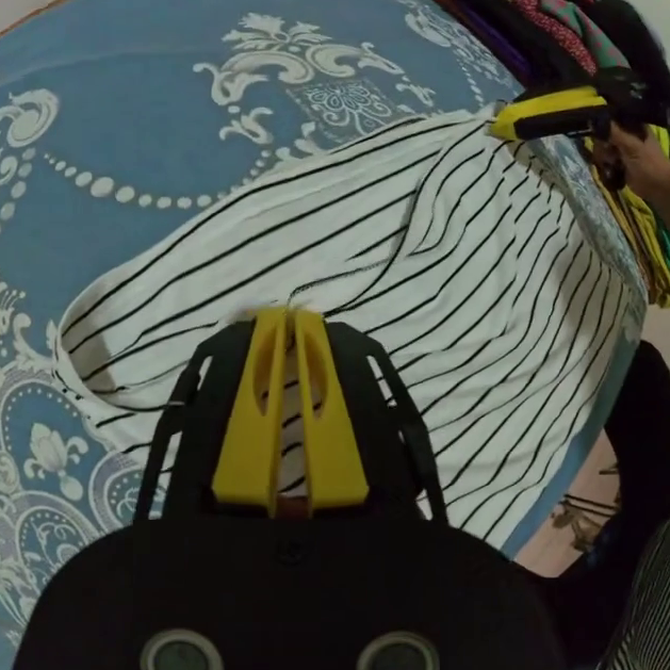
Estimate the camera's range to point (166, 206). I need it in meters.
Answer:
It's 0.241 meters away.
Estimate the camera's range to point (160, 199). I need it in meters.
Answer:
It's 0.239 meters away.
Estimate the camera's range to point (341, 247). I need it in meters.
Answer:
It's 0.262 meters away.
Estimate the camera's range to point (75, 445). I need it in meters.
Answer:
It's 0.189 meters away.
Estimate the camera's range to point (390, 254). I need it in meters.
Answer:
It's 0.277 meters away.
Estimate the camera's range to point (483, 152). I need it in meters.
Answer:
It's 0.356 meters away.
